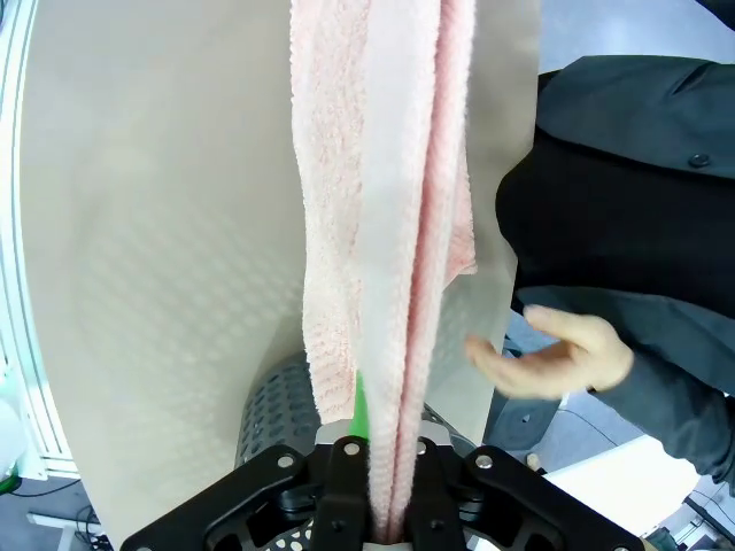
What's the 3D distance the surface at <114, 18> to the surface at <524, 230>? Tell me briefly.
=> ~51.8 cm
What's the 3D distance the surface at <53, 237> to the surface at <72, 420>? Tell me briefly.
=> ~23.1 cm
What's the 3D distance the surface at <465, 207> to the surface at <121, 341>? Tell me briefly.
=> ~42.0 cm
Which of the surface at <53, 237> and the surface at <121, 341> is the camera farther from? Answer in a sentence.
=> It's the surface at <121, 341>.
The surface at <72, 420>: more than 28 cm from the lens or not?
=> yes
